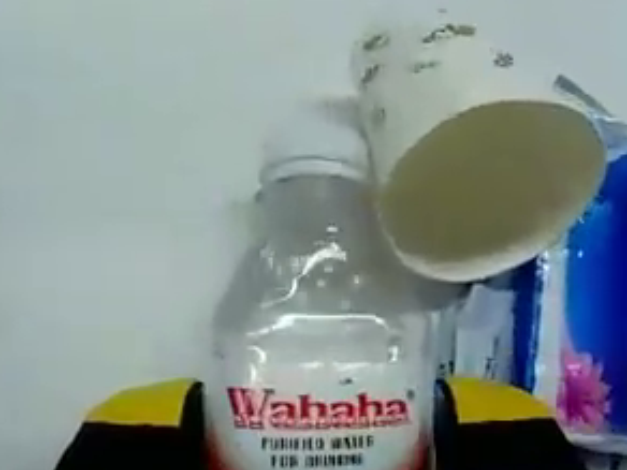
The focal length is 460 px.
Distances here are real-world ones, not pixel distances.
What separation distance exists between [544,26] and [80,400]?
31.6 centimetres

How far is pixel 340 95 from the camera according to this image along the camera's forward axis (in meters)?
0.18

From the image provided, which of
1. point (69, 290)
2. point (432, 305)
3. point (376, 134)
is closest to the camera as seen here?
point (376, 134)

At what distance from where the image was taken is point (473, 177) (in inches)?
4.28

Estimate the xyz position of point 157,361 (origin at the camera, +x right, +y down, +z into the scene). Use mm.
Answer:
(-47, 39, 129)

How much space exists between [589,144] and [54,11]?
21.4 cm

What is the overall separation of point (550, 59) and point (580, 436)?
8.46 inches

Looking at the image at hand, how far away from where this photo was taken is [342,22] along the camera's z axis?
198mm

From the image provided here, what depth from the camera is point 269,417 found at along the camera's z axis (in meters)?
0.08

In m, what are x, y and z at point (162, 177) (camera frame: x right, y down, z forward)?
(-0.052, -0.019, 0.149)

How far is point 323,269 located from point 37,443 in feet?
0.34

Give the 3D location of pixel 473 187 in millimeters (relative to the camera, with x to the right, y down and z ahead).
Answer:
(41, -12, 111)

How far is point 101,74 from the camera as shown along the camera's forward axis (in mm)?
157

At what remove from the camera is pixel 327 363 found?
8.7 centimetres

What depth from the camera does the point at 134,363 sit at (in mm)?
127

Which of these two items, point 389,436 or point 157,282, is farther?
point 157,282

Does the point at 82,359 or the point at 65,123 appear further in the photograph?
the point at 65,123

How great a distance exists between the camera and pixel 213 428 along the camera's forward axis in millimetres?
89

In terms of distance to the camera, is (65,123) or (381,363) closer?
(381,363)

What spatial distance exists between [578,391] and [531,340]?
2.7 cm

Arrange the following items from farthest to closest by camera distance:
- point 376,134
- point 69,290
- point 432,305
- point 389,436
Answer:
point 432,305
point 69,290
point 376,134
point 389,436

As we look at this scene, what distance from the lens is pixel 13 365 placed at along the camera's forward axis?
0.377 feet

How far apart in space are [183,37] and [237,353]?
0.463 ft
